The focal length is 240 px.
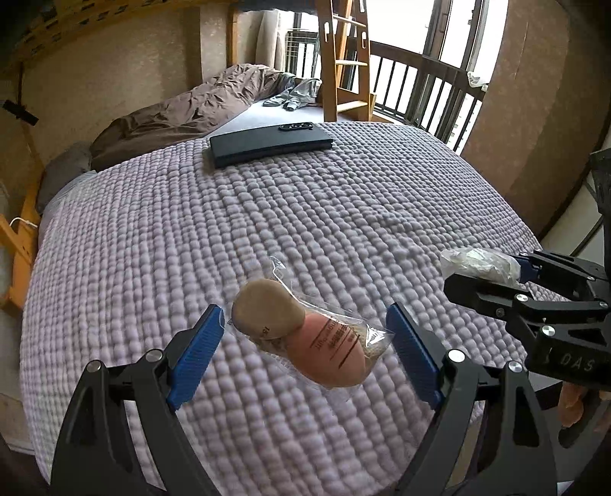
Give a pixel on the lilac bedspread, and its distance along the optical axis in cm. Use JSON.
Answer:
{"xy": [267, 213], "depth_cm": 21.1}

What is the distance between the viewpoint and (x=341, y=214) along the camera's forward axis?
0.721 feet

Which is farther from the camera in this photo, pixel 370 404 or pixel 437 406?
pixel 370 404

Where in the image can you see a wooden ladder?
(344,57)

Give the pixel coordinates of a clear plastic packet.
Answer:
[306, 335]

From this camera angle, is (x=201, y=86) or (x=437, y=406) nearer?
(x=437, y=406)

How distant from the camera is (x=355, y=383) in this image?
0.268ft

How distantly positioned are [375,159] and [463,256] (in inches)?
8.58

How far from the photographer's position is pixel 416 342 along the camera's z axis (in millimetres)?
80

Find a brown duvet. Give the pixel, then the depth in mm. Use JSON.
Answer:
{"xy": [183, 115], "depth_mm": 1227}

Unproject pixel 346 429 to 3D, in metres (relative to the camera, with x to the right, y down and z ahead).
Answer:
(0.026, 0.110, 0.109)

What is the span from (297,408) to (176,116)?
5.455 feet

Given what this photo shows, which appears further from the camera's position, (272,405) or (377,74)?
(377,74)

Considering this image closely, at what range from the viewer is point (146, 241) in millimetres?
181

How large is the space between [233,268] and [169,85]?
2.408 metres

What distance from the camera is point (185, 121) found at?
118.7 cm

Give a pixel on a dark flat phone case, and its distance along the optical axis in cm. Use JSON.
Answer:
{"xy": [271, 144], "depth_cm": 26.8}

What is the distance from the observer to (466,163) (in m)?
0.344

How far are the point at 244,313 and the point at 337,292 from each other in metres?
0.084

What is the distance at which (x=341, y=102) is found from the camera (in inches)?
55.30

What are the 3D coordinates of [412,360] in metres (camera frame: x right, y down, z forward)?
(0.044, 0.046, 0.080)

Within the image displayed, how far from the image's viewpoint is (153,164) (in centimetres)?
25.7
